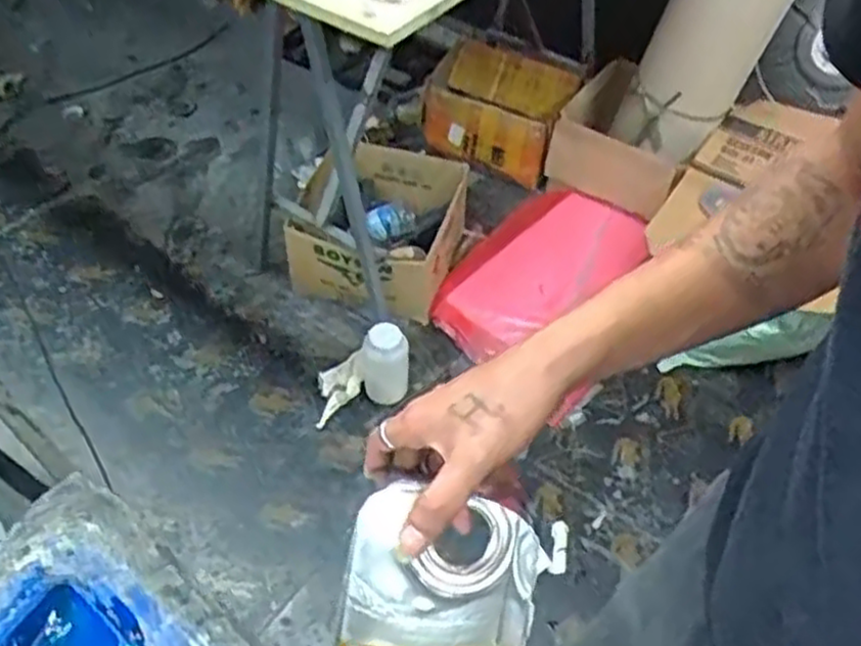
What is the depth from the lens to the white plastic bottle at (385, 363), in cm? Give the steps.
Edges: (385, 321), (385, 405)
Physical size across the view ≈ 17.3 cm
Size in the image = 405 - 321 = 84 px
Focal length ≈ 780 px
Depth = focal length × physical size / size in the image = 780 × 17.3 / 84 = 160.6 cm
